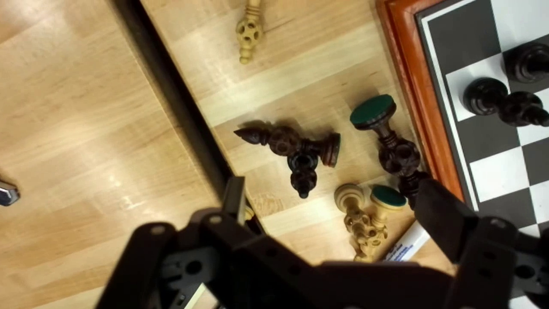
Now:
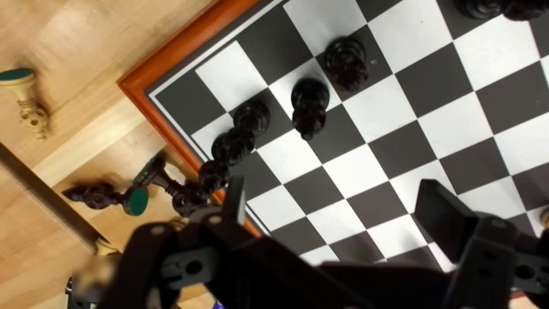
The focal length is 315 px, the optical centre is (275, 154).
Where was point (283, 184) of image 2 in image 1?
[521, 146]
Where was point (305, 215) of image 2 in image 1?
[528, 186]
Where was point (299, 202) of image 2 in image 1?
[529, 170]
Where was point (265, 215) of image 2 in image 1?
[483, 182]
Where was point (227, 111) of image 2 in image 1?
[502, 51]
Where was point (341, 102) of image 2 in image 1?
out of view
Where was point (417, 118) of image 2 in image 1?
out of view
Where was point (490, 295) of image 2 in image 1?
on the gripper
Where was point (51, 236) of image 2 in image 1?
[178, 191]
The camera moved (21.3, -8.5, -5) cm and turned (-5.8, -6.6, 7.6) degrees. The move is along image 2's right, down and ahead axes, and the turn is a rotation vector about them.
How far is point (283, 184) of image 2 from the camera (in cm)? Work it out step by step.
In image 1: (521, 146)
Lens distortion: small
With the camera's turn undone = (521, 146) rotated by (5.8, 6.6, -7.6) degrees = (584, 72)
Disparity in x = 584 - 283 = 301 px
Pixels from centre = 584 - 275 = 309 px
Depth = (focal length * move right - pixels from centre * move ahead) / disparity = (315 * 21.3 - 309 * (-5)) / 301 = (6709.5 - (-1545)) / 301 = 8254.5 / 301 = 27.4 cm
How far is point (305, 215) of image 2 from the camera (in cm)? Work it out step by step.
In image 1: (528, 186)
Lens distortion: small
With the camera's turn undone = (528, 186) rotated by (5.8, 6.6, -7.6) degrees = (594, 116)
Disparity in x = 594 - 305 = 289 px
Pixels from centre = 594 - 275 = 319 px
Depth = (focal length * move right - pixels from centre * move ahead) / disparity = (315 * 21.3 - 319 * (-5)) / 289 = (6709.5 - (-1595)) / 289 = 8304.5 / 289 = 28.7 cm
